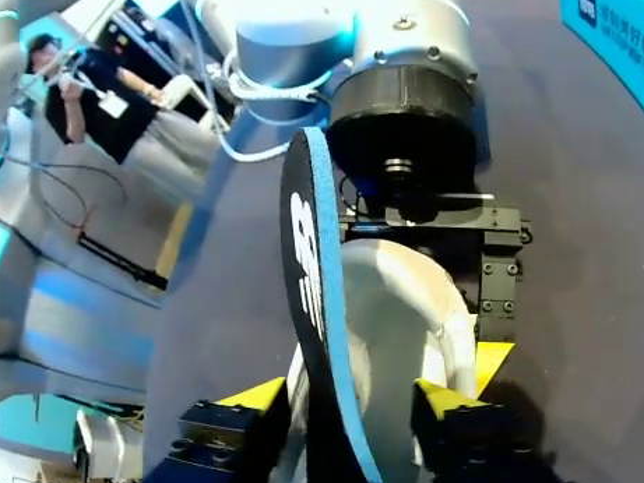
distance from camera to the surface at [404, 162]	11.8 cm
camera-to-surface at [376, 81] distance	10.3 cm
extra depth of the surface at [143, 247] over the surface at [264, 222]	166.3 cm
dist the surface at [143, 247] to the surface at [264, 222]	213.1 cm
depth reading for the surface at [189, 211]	217.3 cm
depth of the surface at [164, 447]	26.2 cm
